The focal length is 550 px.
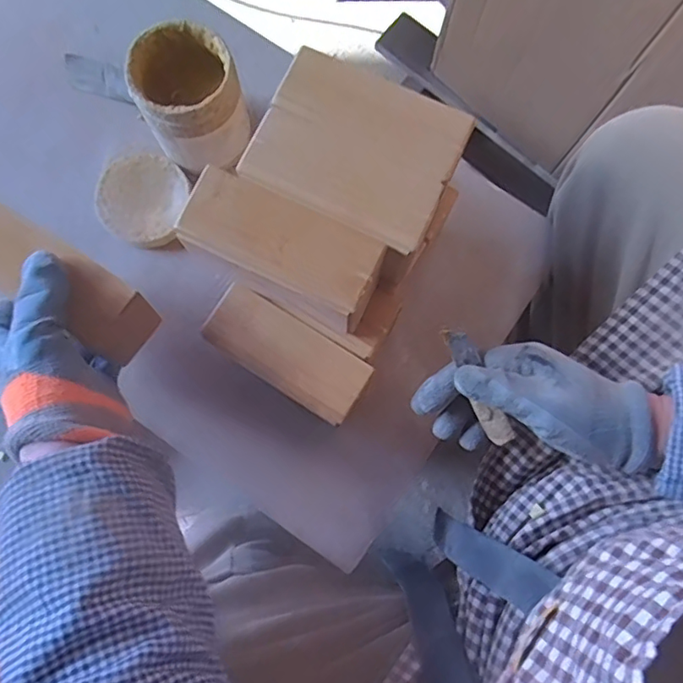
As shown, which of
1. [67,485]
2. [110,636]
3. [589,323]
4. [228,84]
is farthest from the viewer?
[589,323]

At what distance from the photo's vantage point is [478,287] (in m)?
0.50

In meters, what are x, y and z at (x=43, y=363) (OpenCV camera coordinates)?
(-0.172, 0.013, 0.317)

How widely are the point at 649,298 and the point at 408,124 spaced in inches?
8.75

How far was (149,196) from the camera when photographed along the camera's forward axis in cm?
49.2

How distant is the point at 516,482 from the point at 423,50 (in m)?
0.68

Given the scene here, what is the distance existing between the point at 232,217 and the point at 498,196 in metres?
0.28

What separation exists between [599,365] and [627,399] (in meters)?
0.09

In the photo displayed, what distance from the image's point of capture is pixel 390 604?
0.42m

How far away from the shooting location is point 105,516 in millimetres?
280

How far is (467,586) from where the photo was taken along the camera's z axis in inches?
16.05

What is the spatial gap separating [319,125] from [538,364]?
0.22m

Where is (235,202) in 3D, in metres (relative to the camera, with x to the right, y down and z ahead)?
(-0.066, -0.087, 0.344)

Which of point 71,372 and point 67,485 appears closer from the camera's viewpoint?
point 67,485

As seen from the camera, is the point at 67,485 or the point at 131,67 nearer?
the point at 67,485

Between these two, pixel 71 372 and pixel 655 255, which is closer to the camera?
pixel 71 372

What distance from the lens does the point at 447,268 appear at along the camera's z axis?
19.67 inches

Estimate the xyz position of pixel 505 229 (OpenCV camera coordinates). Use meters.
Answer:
(0.152, -0.104, 0.509)

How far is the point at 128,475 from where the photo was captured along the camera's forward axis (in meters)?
0.30

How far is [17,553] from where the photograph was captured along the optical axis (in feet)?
0.89

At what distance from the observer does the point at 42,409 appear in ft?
1.01

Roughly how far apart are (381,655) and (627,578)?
21.7 centimetres

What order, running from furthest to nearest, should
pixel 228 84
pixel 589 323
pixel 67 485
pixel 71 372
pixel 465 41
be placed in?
pixel 465 41, pixel 589 323, pixel 228 84, pixel 71 372, pixel 67 485
